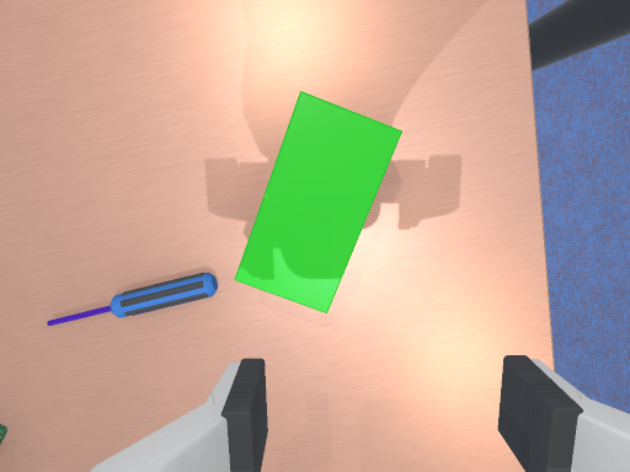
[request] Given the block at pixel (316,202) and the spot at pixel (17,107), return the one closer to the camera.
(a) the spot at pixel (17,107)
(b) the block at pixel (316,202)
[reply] (b)
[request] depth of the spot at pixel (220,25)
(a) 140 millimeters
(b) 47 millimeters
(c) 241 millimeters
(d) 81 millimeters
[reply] (c)
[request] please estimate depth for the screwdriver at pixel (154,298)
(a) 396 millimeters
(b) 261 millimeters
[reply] (b)
